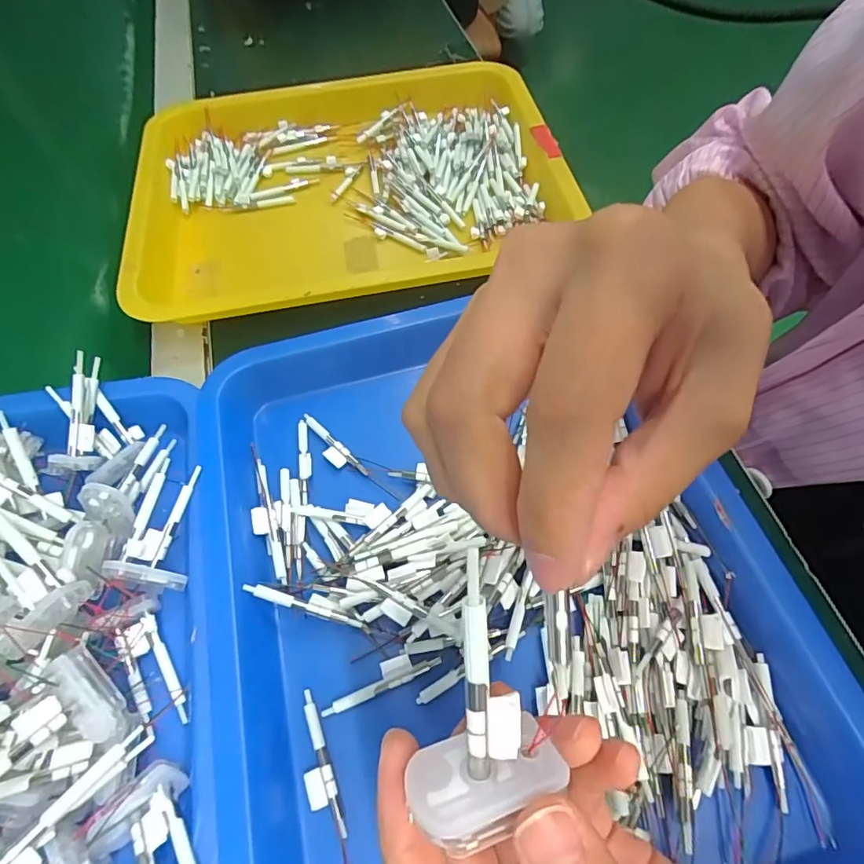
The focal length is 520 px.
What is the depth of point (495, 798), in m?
0.12
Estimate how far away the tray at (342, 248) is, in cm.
42.5
